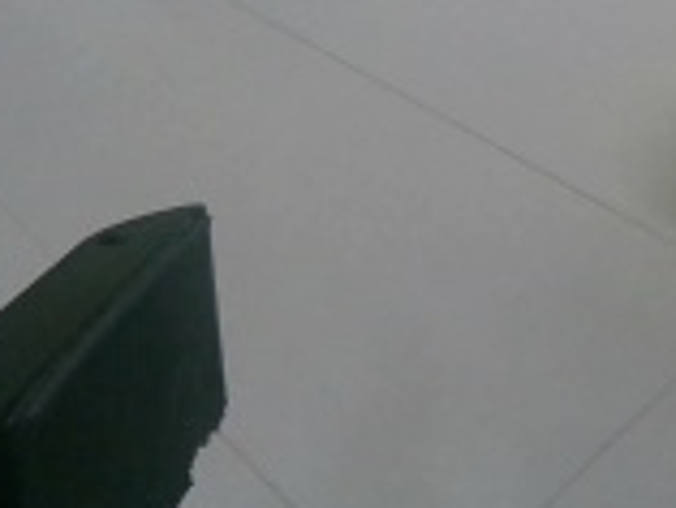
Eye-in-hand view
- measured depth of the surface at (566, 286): 19 cm
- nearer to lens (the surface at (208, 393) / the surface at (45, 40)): the surface at (208, 393)
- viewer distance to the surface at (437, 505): 16 cm
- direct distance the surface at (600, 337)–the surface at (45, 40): 20 cm
